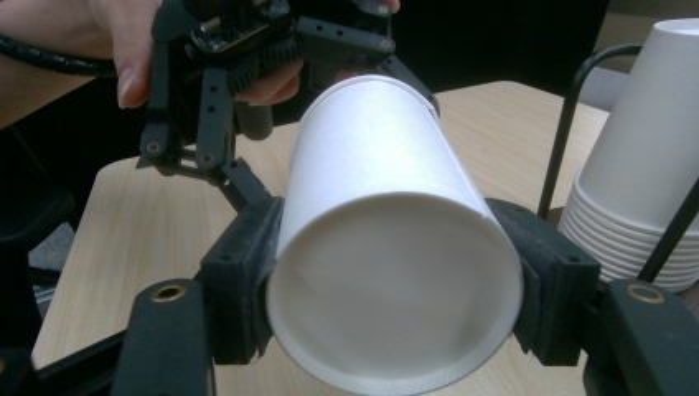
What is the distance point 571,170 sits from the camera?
0.331 metres

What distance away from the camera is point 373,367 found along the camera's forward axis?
77mm

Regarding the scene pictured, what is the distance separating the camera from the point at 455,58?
1227 millimetres

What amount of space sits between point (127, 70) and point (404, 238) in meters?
0.157

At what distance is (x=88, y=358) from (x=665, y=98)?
225mm

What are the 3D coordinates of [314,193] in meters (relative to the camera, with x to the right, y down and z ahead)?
(-0.007, -0.001, 0.072)

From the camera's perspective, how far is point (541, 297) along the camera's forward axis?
7.2 cm

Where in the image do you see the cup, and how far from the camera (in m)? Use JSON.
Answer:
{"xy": [396, 289], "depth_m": 0.071}

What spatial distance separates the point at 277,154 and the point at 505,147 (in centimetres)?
24.5

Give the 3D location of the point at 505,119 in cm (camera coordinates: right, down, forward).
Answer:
(19.3, -9.7, 44.1)

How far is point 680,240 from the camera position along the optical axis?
16.2cm

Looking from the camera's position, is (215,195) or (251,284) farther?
(215,195)

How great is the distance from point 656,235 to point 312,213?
0.197 meters

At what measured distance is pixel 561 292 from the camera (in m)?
0.068

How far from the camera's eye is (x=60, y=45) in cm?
20.6

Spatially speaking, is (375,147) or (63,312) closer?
(375,147)

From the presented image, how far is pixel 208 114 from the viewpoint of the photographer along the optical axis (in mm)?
152

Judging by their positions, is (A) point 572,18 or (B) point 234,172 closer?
(B) point 234,172
